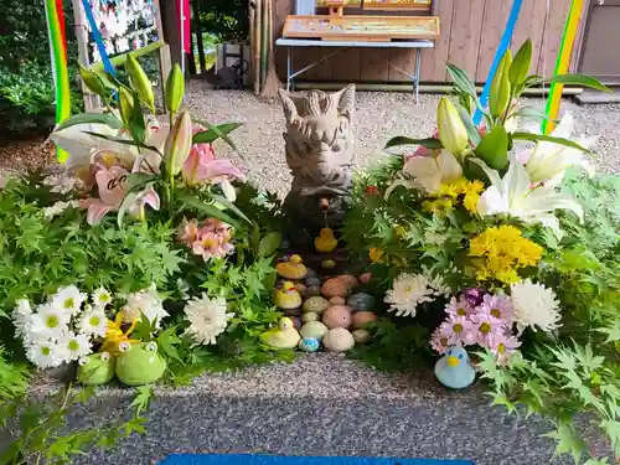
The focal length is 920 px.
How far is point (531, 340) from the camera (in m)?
1.805
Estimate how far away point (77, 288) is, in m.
1.792
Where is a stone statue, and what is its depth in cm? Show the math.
Pixel: (318, 160)
Endpoints: (310, 242), (323, 92)
Span in pixels = √((323 - 310)² + (242 - 92)²) = 151 px
Actual span ≈ 34.4 cm
Depth = focal length × actual span / span in pixels = 920 × 34.4 / 151 = 209.6 cm
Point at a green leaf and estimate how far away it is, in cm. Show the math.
Pixel: (548, 140)
Endpoints: (512, 133), (590, 151)
Span in pixels = √((590 - 512)² + (151 - 133)²) = 80 px
Actual span ≈ 16.0 cm
Depth = focal length × actual span / span in pixels = 920 × 16.0 / 80 = 184.0 cm
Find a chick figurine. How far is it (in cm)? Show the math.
Pixel: (455, 368)
Endpoints: (450, 349), (460, 388)
Span in pixels = √((460 - 450)² + (388 - 349)²) = 40 px
Actual span ≈ 7.7 cm
Depth = focal length × actual span / span in pixels = 920 × 7.7 / 40 = 177.1 cm
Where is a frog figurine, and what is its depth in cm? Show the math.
Pixel: (139, 363)
Endpoints: (117, 362), (165, 365)
Span in pixels = √((165 - 117)² + (365 - 362)²) = 48 px
Actual span ≈ 9.2 cm
Depth = focal length × actual span / span in pixels = 920 × 9.2 / 48 = 176.3 cm
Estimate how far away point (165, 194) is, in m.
1.876
